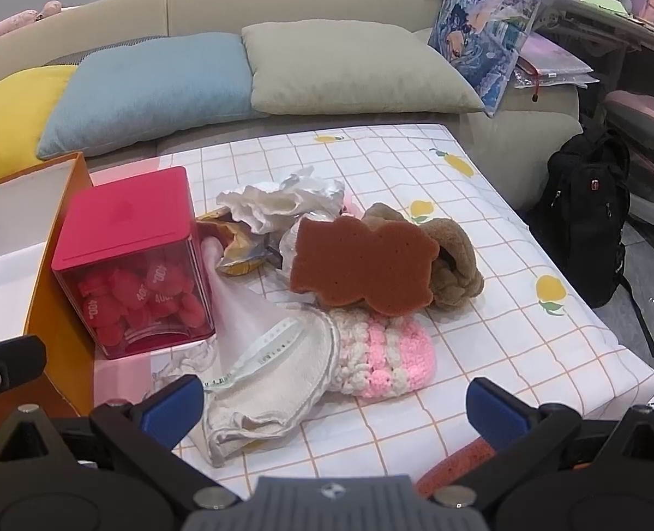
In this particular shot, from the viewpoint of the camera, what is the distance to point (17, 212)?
0.414m

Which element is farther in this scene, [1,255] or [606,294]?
[606,294]

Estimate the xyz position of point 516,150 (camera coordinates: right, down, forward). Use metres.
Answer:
(0.435, -0.270, 0.843)

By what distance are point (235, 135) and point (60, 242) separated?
493 millimetres

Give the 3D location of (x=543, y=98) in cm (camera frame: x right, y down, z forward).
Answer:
(52.1, -41.2, 83.5)

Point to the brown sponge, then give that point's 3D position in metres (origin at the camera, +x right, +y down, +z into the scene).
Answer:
(362, 267), at (0.028, 0.002, 0.325)

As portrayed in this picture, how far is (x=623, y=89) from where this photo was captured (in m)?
1.551

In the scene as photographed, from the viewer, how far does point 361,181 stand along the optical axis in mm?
556

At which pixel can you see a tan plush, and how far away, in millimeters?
(455, 265), 352 millimeters

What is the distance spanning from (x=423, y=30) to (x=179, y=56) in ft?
2.998

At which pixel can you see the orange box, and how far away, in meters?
(59, 330), 0.275 meters

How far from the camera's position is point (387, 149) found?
2.060 ft

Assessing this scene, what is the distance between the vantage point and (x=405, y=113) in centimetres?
76.2

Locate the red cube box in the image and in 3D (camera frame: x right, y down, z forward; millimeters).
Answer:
(136,265), at (-148, -1, 293)

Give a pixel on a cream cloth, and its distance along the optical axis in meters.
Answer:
(272, 396), 0.296 meters

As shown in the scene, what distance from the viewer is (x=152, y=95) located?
0.620m

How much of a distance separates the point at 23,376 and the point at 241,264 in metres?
0.282

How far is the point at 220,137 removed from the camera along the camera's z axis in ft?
2.336

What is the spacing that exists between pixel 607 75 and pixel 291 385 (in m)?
2.151

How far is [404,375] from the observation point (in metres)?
0.305

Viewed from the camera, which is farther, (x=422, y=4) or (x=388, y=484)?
(x=422, y=4)

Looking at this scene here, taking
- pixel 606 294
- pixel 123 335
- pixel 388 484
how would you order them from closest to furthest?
1. pixel 388 484
2. pixel 123 335
3. pixel 606 294
